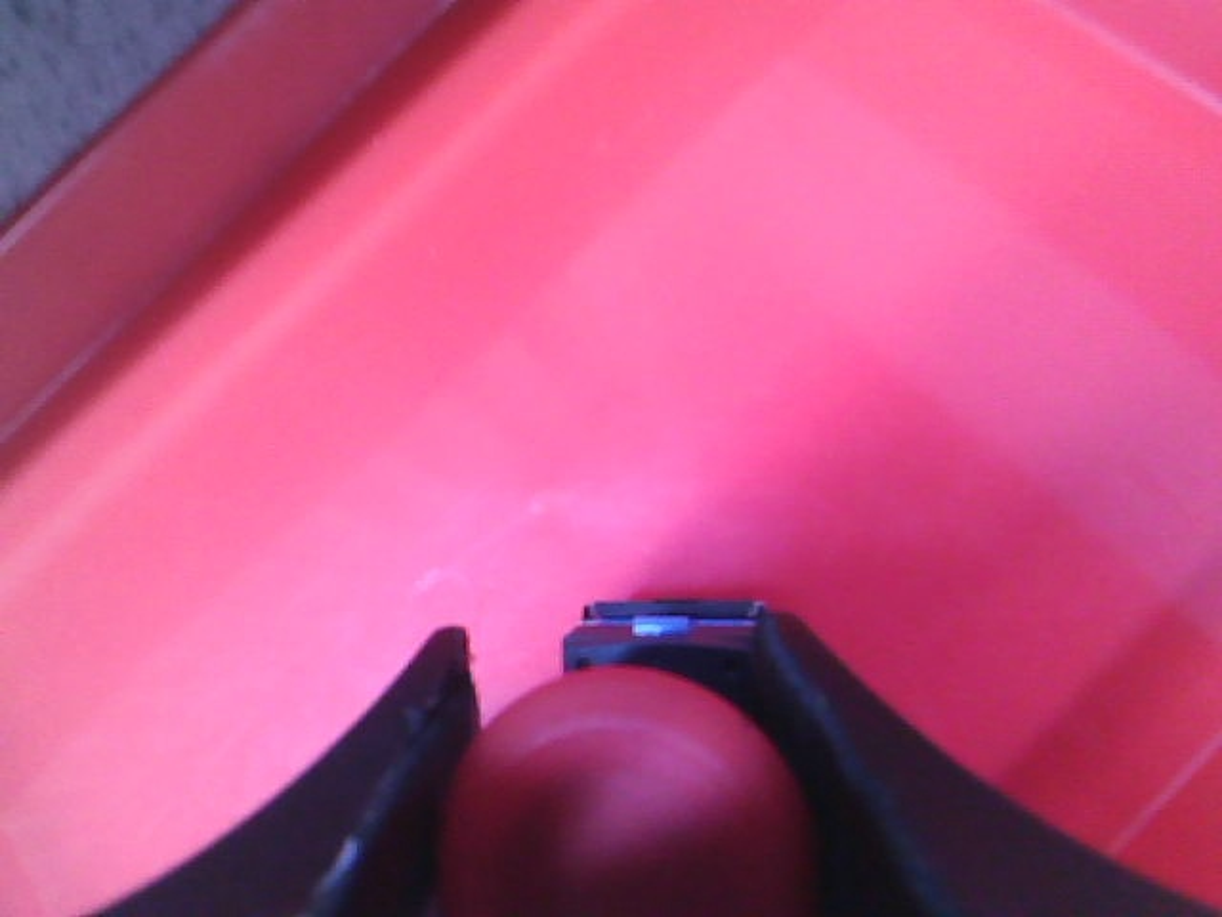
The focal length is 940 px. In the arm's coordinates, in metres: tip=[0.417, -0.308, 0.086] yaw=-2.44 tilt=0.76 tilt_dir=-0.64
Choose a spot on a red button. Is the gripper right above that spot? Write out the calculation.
Red button: pixel (640, 795)
Spot straight below the gripper: (629, 694)
Offset right in the picture ≈ 0.007 m
Offset up in the picture ≈ -0.011 m
Picture right, in the arm's axes = (cos(yaw), sin(yaw)) = (cos(-2.44), sin(-2.44)) = (-0.764, -0.645)
Picture up, in the arm's axes = (-sin(yaw), cos(yaw)) = (0.645, -0.764)
Move = offset right · picture right + offset up · picture up = 0.007 · (-0.764, -0.645) + (-0.011) · (0.645, -0.764) = (-0.012, 0.004) m
Target = tip + move = (0.417, -0.308) + (-0.012, 0.004) = (0.405, -0.304) m
Length of the move = √((-0.012)² + 0.004²) = 0.013 m
Lined up (within 0.02 m)? 0.013 < 0.02, so yes
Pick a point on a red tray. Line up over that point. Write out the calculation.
Red tray: pixel (764, 287)
Spot straight below the gripper: (629, 694)
Offset right in the picture ≈ 0.019 m
Offset up in the picture ≈ 0.083 m
Picture right, in the arm's axes = (cos(yaw), sin(yaw)) = (cos(-2.44), sin(-2.44)) = (-0.764, -0.645)
Picture up, in the arm's axes = (-sin(yaw), cos(yaw)) = (0.645, -0.764)
Move = offset right · picture right + offset up · picture up = 0.019 · (-0.764, -0.645) + 0.083 · (0.645, -0.764) = (0.039, -0.076) m
Target = tip + move = (0.417, -0.308) + (0.039, -0.076) = (0.456, -0.384) m
Length of the move = √(0.039² + (-0.076)²) = 0.085 m
Lined up before moving (within 0.02 m)? 0.085 ≥ 0.02, so no
